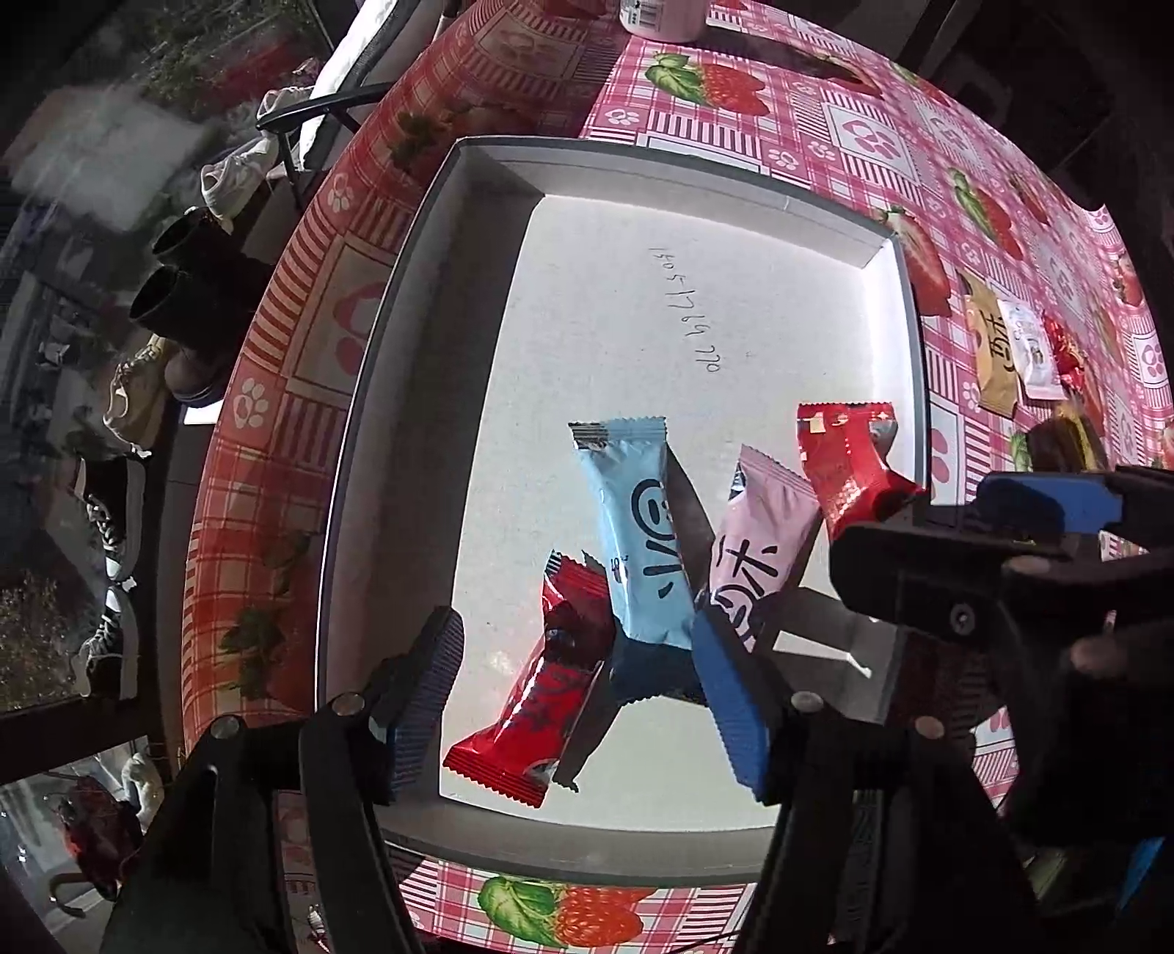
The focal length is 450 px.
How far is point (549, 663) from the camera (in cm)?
13.9
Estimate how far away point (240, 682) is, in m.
0.13
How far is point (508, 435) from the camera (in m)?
0.17
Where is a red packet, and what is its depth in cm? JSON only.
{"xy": [511, 756], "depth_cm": 13.7}
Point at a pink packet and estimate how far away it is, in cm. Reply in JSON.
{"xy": [772, 511], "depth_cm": 15.3}
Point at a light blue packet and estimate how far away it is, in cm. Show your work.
Position in the image: (621, 455)
Edges: (617, 419), (651, 644)
Span in the image = √((651 - 617)² + (644 - 419)²) = 228 px
Real span ≈ 7.8 cm
Distance = focal length · real span / span in the image = 450 · 7.8 / 228 = 15.4 cm
